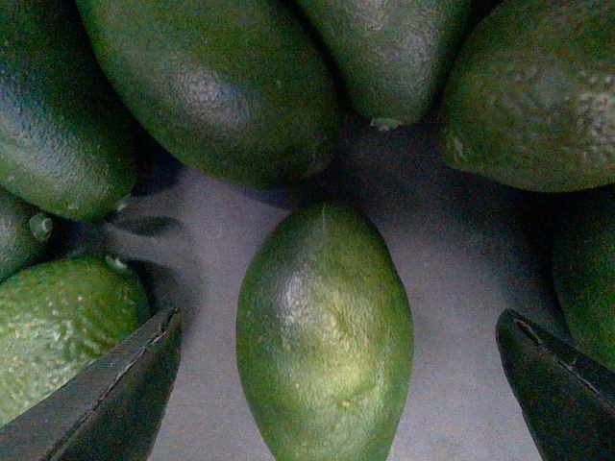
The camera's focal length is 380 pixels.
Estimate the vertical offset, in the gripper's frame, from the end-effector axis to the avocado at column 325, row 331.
5 mm down

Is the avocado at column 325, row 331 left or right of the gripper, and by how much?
3 mm left

